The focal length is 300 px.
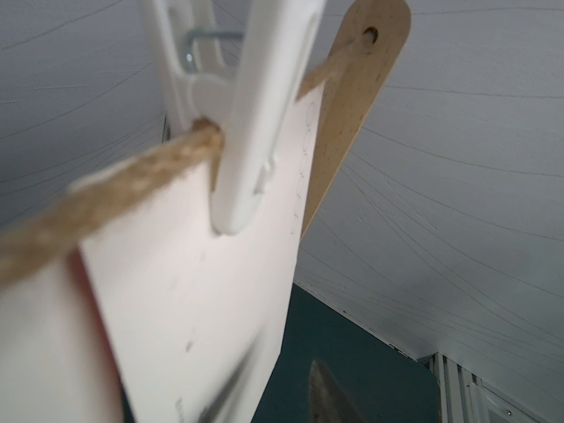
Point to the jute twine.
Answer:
[9, 243]

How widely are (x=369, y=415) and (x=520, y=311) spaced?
30.9cm

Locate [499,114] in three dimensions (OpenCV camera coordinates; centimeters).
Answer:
(30.0, -12.8, 46.2)

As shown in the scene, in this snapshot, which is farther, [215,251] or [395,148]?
[395,148]

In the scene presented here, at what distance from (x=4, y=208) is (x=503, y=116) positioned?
2.420 ft

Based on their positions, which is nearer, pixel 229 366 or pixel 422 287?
pixel 229 366

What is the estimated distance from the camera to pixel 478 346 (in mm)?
615

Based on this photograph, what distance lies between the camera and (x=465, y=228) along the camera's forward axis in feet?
1.765

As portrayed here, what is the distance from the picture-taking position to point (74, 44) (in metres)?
0.385

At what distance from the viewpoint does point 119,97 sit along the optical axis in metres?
0.505

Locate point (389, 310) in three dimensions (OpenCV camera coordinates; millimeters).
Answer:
(220, 196, 656)

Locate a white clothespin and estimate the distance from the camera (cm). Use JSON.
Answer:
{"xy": [265, 118], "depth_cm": 5.4}

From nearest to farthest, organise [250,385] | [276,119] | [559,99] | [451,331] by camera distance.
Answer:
[276,119] → [250,385] → [559,99] → [451,331]

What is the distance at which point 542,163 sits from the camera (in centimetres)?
46.8

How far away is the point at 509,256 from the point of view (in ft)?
1.742

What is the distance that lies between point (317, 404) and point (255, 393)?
5.8 centimetres

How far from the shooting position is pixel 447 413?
556mm

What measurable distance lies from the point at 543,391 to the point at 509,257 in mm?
272

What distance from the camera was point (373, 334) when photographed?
2.265 feet
